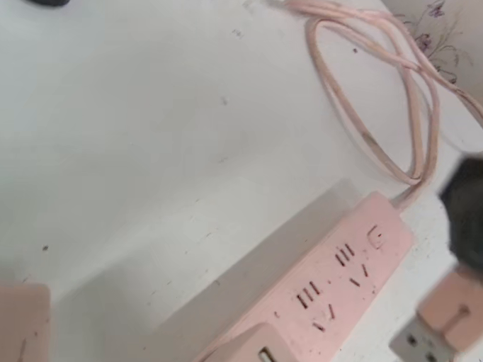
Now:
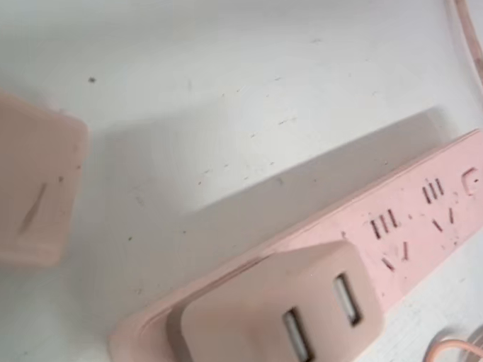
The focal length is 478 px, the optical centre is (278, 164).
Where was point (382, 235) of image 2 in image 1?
[308, 304]
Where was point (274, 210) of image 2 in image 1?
[217, 308]
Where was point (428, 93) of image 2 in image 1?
[328, 173]
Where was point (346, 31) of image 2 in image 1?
[247, 144]
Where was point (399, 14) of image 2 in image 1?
[289, 117]
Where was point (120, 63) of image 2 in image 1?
[65, 228]
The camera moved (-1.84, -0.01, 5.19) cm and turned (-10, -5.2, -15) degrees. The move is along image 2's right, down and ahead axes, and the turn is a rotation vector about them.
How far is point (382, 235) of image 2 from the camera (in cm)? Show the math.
In image 1: (308, 304)
Lens distortion: small, but non-square pixels can throw off triangulation
Depth ~ 20.1 cm
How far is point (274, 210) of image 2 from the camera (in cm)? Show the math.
In image 1: (217, 308)
Lens distortion: small, but non-square pixels can throw off triangulation
Depth ~ 20.5 cm
